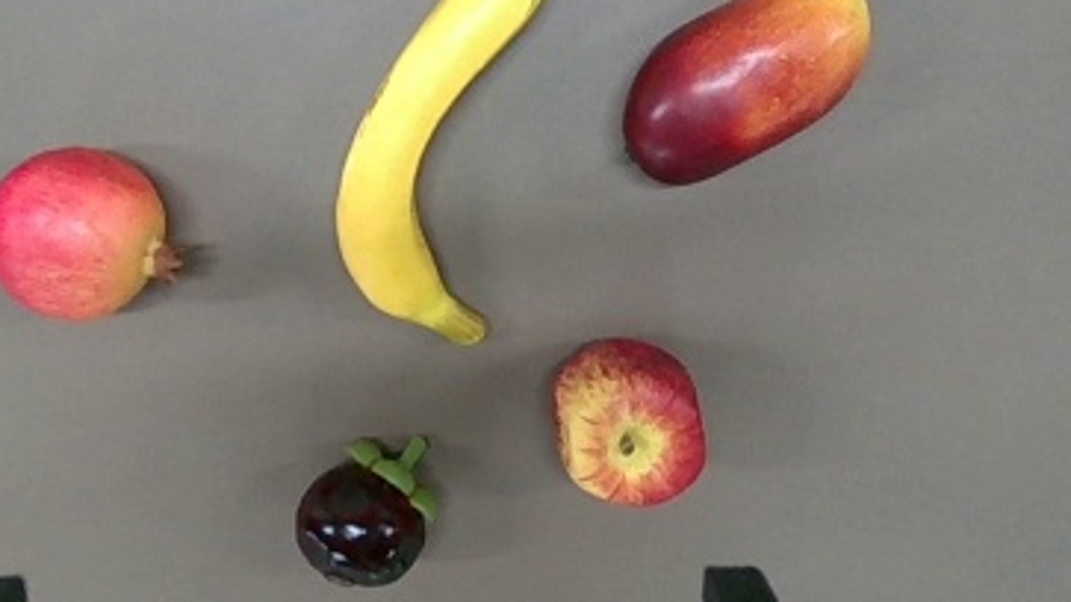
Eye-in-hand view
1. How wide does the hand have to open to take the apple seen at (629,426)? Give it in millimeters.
Approx. 65 mm.
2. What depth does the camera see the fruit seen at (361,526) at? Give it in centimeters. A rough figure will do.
Approx. 52 cm.
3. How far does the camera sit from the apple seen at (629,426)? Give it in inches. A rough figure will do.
Approx. 20 in.
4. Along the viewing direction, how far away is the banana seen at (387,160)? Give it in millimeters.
Approx. 506 mm.
